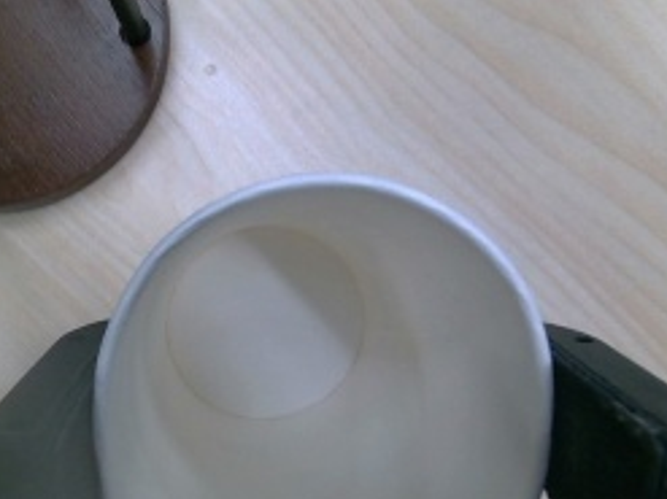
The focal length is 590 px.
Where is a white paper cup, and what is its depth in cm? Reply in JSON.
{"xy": [322, 378], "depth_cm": 16.2}
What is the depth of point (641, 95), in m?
0.183
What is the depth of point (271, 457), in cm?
13.7
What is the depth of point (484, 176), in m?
0.182
